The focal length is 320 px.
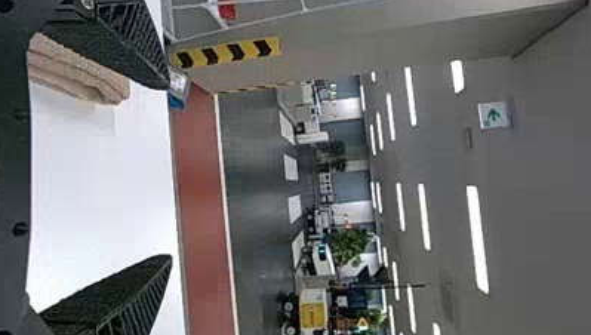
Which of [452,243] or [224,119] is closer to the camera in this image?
[224,119]

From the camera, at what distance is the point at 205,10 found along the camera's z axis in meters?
2.219

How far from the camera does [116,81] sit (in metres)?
0.395

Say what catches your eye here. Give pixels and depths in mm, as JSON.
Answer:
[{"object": "green-arrow sign", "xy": [492, 114], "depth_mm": 2841}]

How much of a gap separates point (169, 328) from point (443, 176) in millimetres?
5069

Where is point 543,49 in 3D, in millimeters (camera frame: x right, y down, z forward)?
(1850, -881, 2366)

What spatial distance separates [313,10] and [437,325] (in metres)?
6.090

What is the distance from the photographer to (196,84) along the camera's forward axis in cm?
292.8

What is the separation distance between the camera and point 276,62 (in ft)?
7.931

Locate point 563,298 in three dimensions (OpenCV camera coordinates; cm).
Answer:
(206.1, 100.8, 241.3)

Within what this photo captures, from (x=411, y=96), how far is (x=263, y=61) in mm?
4664

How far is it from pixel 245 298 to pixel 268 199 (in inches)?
73.79

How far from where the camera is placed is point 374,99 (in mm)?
9075

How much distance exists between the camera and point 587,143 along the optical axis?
2.042 m

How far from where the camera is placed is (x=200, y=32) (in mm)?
2227

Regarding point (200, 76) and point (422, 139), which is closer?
point (200, 76)

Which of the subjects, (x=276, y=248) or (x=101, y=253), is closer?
(x=101, y=253)

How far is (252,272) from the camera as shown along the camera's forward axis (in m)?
3.946
